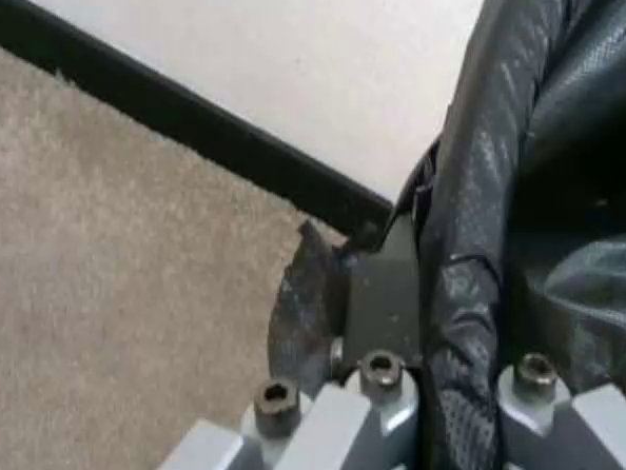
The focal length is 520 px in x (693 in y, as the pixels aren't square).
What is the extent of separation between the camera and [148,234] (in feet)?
1.72

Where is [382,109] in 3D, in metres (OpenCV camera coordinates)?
(0.074, -0.100, 0.544)

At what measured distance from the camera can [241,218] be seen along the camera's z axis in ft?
1.89

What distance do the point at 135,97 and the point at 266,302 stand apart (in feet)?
0.74

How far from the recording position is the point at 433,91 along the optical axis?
20.51 inches

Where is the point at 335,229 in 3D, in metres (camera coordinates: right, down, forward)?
(0.028, -0.005, 0.615)

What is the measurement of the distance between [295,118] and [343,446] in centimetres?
51.0

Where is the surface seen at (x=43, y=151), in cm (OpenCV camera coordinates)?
(-25.7, -6.0, 53.3)

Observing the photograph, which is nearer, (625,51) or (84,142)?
(625,51)

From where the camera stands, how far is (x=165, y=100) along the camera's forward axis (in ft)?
1.92

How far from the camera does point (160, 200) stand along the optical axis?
0.55 metres

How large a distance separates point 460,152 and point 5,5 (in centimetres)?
58.6

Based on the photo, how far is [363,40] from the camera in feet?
1.68

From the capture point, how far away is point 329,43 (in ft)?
1.71

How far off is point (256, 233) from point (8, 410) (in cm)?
25.4

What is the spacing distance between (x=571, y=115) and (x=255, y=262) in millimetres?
428

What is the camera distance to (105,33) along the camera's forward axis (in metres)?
0.57

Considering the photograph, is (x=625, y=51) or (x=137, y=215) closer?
(x=625, y=51)

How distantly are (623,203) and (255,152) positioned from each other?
0.46m

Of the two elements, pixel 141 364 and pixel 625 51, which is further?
pixel 141 364

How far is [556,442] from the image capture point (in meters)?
0.09
